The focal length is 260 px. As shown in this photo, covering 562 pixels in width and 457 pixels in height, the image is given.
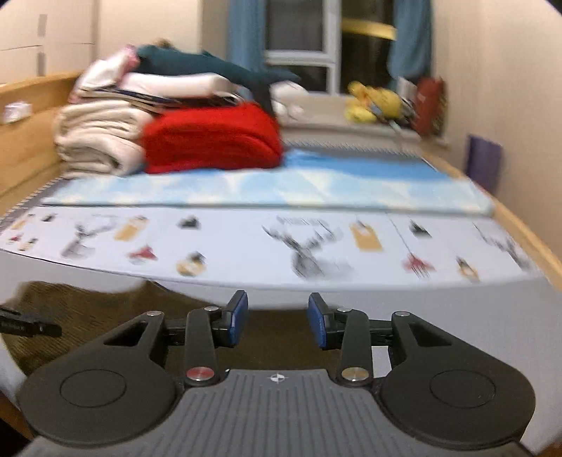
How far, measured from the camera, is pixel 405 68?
4.874 feet

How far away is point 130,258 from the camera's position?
0.544 m

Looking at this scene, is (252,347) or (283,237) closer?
(252,347)

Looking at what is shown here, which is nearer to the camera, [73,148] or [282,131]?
[73,148]

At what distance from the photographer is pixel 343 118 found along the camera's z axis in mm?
1437

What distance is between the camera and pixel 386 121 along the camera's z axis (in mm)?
1398

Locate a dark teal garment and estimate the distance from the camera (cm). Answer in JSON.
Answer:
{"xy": [210, 69], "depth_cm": 98.5}

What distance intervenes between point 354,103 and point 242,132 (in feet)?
2.889

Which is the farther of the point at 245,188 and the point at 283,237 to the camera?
the point at 245,188

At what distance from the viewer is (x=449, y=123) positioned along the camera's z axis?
1.205 metres

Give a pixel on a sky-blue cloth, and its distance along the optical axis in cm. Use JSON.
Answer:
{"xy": [316, 175], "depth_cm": 97.4}

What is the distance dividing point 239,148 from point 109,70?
2.656 feet

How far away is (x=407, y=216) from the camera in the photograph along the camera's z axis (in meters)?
0.725

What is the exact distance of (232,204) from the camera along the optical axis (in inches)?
30.60

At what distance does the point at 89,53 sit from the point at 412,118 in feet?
7.149

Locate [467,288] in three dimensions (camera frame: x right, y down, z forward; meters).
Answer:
(0.408, 0.112, 0.454)

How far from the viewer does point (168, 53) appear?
0.980m

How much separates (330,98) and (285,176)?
54.78 inches

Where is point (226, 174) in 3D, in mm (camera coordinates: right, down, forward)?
(-197, -239, 984)
